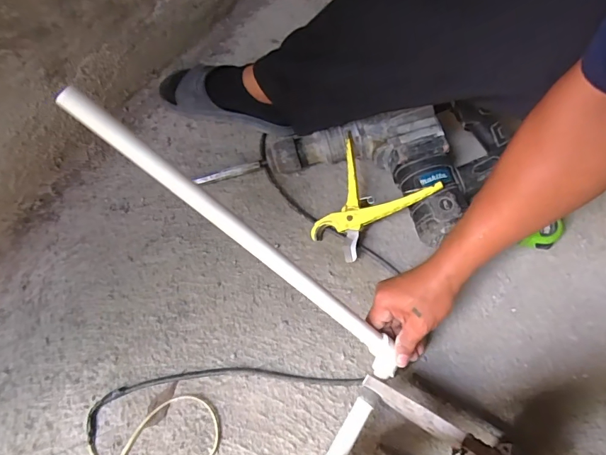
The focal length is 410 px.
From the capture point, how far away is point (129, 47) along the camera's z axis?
75.9 centimetres

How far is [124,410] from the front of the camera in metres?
0.579

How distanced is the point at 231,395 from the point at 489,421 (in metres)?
0.353

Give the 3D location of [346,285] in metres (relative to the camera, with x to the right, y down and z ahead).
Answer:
(0.068, 0.091, 0.641)

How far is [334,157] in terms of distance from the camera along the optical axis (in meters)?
0.676

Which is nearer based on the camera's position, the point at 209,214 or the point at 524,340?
the point at 209,214

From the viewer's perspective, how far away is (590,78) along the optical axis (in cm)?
33.8

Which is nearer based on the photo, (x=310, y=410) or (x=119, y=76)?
(x=310, y=410)

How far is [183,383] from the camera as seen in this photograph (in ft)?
1.932

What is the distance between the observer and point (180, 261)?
2.167 ft

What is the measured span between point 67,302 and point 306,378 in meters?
0.392

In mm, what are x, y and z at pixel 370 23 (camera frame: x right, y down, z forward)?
(84, -254, 514)

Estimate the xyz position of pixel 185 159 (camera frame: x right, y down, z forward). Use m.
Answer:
(-0.214, -0.124, 0.750)

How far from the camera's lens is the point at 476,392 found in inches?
22.63

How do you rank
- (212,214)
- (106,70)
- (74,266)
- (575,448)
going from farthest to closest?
(106,70), (74,266), (575,448), (212,214)

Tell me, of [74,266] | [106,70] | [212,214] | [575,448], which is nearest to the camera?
[212,214]

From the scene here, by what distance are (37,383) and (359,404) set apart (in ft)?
1.542

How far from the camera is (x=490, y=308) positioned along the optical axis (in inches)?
24.58

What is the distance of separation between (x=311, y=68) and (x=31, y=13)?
40.9cm

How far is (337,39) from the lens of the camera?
1.791ft

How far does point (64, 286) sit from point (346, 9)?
58.9cm

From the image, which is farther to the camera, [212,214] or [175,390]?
[175,390]

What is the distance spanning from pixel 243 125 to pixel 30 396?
54.1 centimetres
